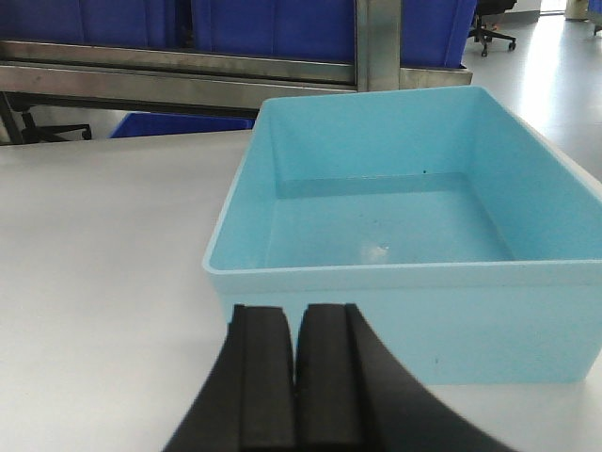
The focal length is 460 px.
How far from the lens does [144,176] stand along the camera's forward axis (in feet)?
1.896

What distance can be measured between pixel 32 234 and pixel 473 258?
429 mm

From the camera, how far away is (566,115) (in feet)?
8.458

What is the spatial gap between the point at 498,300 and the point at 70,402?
0.266 meters

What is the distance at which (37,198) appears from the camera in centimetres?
54.7

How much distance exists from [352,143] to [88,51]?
1.399 feet

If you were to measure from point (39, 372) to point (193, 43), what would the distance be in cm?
54.4

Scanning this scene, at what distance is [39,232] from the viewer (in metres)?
0.480

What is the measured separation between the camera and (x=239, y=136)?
0.698 metres

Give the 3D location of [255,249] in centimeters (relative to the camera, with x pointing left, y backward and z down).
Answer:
(3.9, -39.2, 3.3)

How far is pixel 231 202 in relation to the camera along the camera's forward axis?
31.7 cm

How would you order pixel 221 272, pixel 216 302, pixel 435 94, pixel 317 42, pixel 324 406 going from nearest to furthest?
1. pixel 324 406
2. pixel 221 272
3. pixel 216 302
4. pixel 435 94
5. pixel 317 42

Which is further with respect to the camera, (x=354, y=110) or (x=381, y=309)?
(x=354, y=110)

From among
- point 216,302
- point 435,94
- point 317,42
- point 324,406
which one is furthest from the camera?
point 317,42

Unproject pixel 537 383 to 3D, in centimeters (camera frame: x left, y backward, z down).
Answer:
(-14.7, -29.3, 10.8)

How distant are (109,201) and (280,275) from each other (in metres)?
0.344

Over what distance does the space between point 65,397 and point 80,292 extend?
11.2 cm

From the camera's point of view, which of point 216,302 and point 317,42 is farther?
point 317,42

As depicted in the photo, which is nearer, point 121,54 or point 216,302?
point 216,302

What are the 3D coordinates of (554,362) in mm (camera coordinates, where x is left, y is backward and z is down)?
(-152, -282, 91)

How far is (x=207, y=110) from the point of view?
0.738 metres

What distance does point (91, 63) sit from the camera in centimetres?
69.2

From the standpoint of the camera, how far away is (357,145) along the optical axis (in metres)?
0.532
